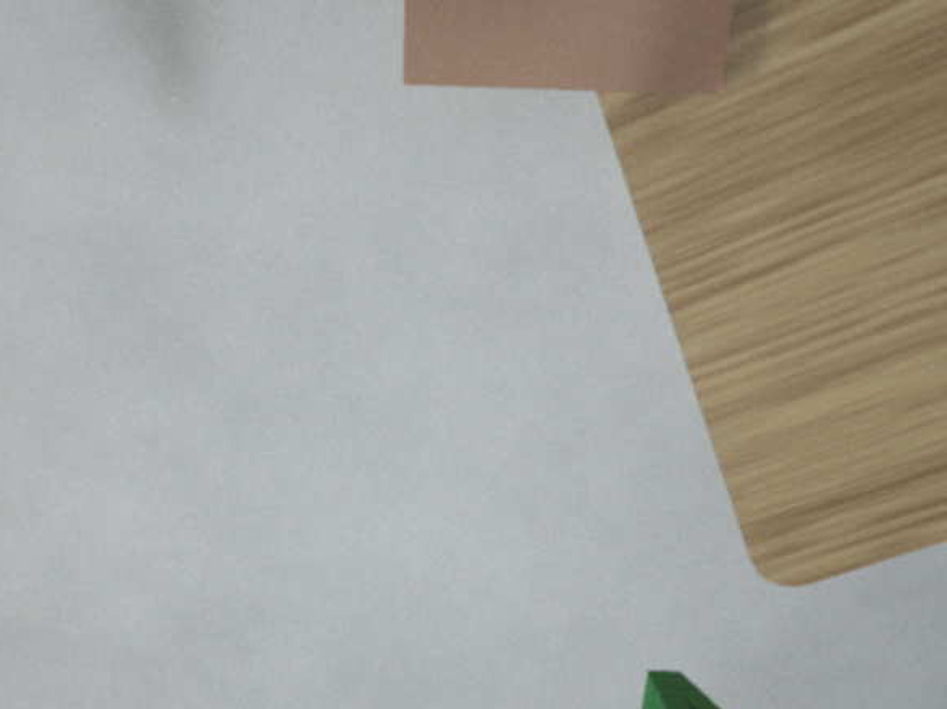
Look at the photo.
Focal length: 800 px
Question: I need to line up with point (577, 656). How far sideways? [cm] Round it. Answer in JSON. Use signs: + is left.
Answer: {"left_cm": -6}

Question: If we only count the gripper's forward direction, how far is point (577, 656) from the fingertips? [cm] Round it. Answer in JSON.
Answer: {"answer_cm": 9}

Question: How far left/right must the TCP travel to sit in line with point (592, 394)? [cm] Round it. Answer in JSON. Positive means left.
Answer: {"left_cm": -6}

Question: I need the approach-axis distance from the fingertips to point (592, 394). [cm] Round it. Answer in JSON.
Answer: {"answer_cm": 9}

